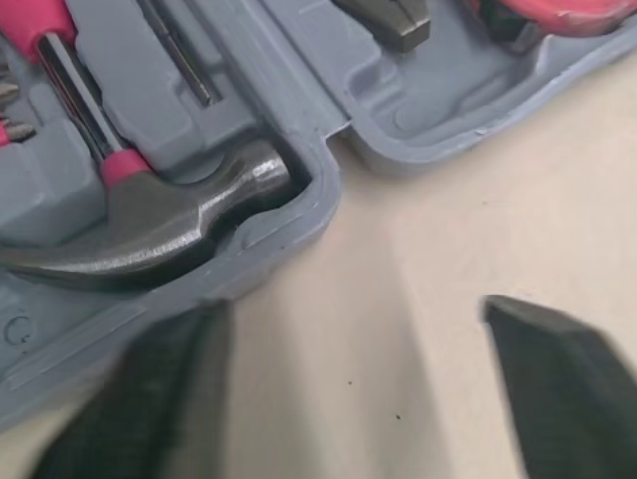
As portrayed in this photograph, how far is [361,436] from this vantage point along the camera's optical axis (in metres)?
0.13

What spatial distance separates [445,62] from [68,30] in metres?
0.11

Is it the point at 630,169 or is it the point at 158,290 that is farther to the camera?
the point at 630,169

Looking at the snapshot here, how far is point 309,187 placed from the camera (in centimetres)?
13.1

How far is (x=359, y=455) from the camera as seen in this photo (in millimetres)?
131

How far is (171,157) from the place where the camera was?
0.14m

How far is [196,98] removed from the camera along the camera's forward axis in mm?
147

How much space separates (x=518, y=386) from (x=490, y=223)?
0.214 feet

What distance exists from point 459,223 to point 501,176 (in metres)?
0.02

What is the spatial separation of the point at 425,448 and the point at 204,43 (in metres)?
0.12

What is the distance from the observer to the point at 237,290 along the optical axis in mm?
133

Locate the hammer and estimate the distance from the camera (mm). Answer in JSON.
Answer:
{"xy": [145, 223], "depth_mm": 129}

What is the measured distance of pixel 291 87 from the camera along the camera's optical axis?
13.9 centimetres

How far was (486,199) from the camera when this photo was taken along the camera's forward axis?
0.15m

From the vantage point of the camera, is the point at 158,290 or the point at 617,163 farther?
the point at 617,163

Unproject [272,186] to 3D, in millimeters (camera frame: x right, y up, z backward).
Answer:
(-12, 13, -134)

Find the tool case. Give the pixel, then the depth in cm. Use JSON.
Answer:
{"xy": [294, 68], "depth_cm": 14.1}

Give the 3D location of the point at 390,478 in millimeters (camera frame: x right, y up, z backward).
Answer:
(18, -59, -129)
